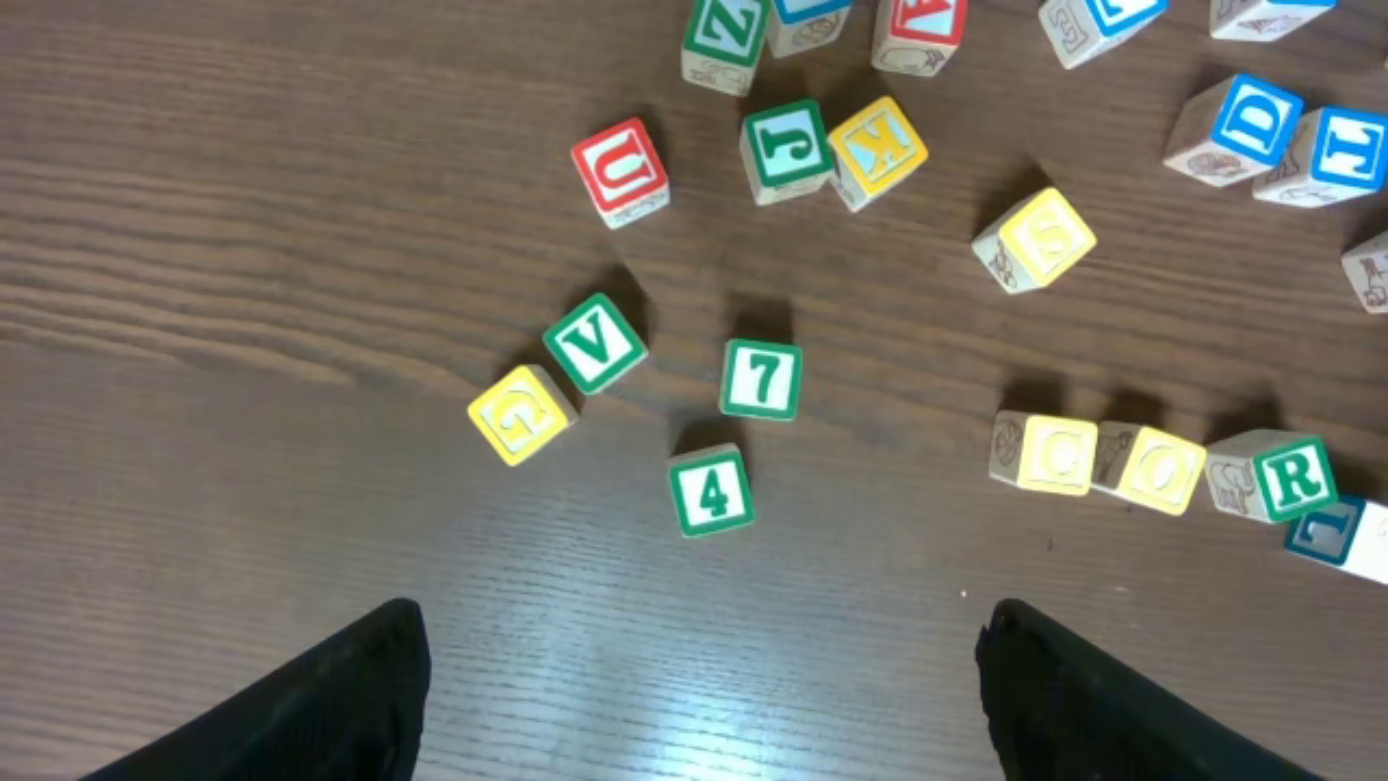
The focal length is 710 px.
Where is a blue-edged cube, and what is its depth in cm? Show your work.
Pixel: (1332, 170)
Opposite edges: (1320, 109), (1320, 207)
Apparent size = 207 - 109 = 98 px
True size ~ 4.1 cm
Distance = focal length * true size / apparent size = 710 * 4.1 / 98 = 29.7 cm
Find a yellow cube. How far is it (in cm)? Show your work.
Pixel: (523, 413)
Opposite edges: (489, 439), (555, 387)
Apparent size = sqrt((555 - 489)**2 + (439 - 387)**2) = 84 px
True size ~ 3.4 cm
Distance = focal length * true size / apparent size = 710 * 3.4 / 84 = 28.7 cm
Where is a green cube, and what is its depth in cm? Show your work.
Pixel: (595, 343)
Opposite edges: (571, 314), (619, 375)
Apparent size = sqrt((619 - 571)**2 + (375 - 314)**2) = 78 px
True size ~ 3.1 cm
Distance = focal length * true size / apparent size = 710 * 3.1 / 78 = 28.2 cm
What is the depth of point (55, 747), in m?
0.31
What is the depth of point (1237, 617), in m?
0.32
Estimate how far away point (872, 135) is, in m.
0.28
